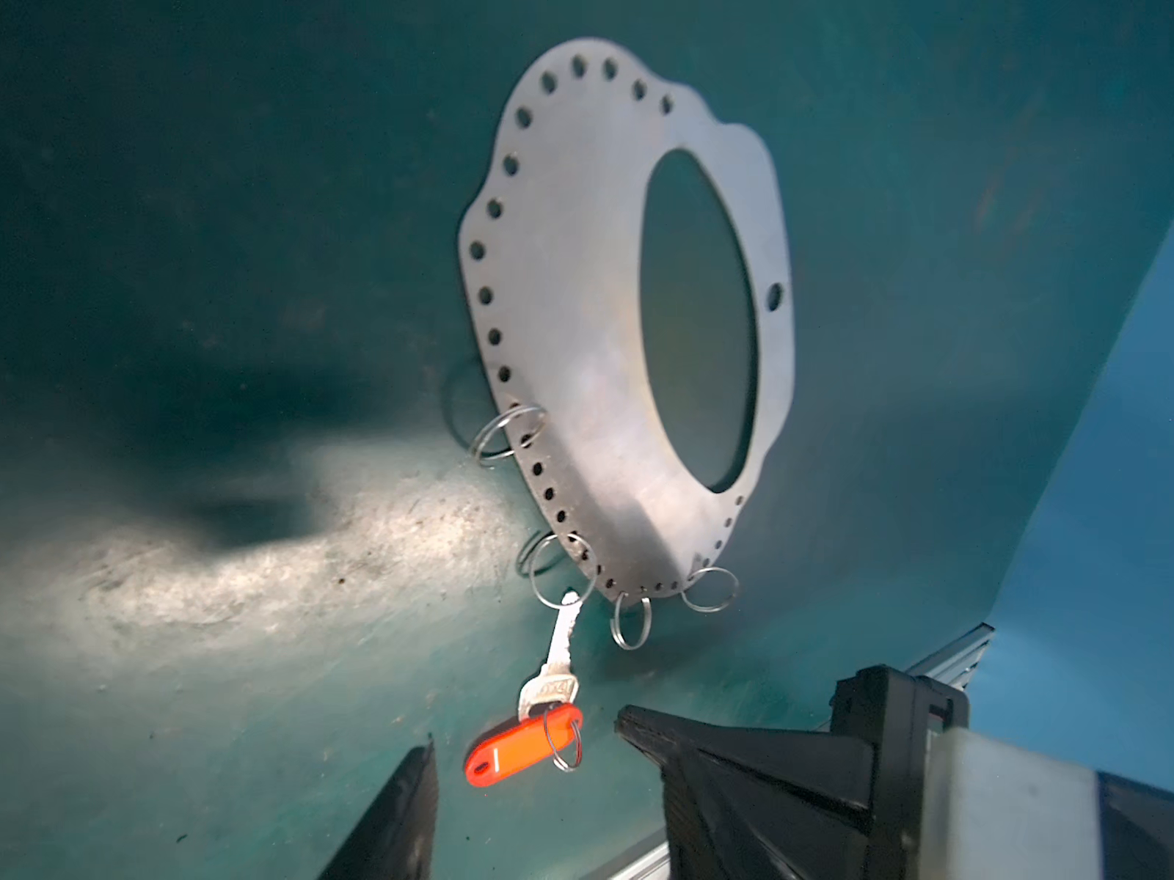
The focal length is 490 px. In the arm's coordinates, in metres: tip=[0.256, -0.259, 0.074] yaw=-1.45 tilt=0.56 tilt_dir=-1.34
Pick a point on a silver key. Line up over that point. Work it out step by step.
Silver key: at (551, 686)
Going straight down, the gripper lands at: (426, 592)
Error right in the picture: about 0.045 m
Error up in the picture: about -0.056 m
Picture right, in the arm's axes = (cos(yaw), sin(yaw)) = (cos(-1.45), sin(-1.45)) = (0.121, -0.993)
Picture up, in the arm's axes = (-sin(yaw), cos(yaw)) = (0.993, 0.121)
Move = error right * picture right + error up * picture up = 0.045 * (0.121, -0.993) + (-0.056) * (0.993, 0.121) = (-0.050, -0.051) m
Goal = tip + move = (0.256, -0.259) + (-0.050, -0.051) = (0.206, -0.310) m
Distance to move = sqrt((-0.050)^2 + (-0.051)^2) = 0.071 m
Lined up before the move (within 0.02 m)? 0.071 >= 0.02, so no
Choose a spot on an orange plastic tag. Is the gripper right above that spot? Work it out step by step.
Orange plastic tag: at (511, 749)
Going straight down, the gripper lands at: (426, 592)
Error right in the picture: about 0.025 m
Error up in the picture: about -0.073 m
Picture right, in the arm's axes = (cos(yaw), sin(yaw)) = (cos(-1.45), sin(-1.45)) = (0.121, -0.993)
Picture up, in the arm's axes = (-sin(yaw), cos(yaw)) = (0.993, 0.121)
Move = error right * picture right + error up * picture up = 0.025 * (0.121, -0.993) + (-0.073) * (0.993, 0.121) = (-0.069, -0.034) m
Goal = tip + move = (0.256, -0.259) + (-0.069, -0.034) = (0.187, -0.293) m
Distance to move = sqrt((-0.069)^2 + (-0.034)^2) = 0.077 m
Lined up (within 0.02 m)? 0.077 >= 0.02, so no
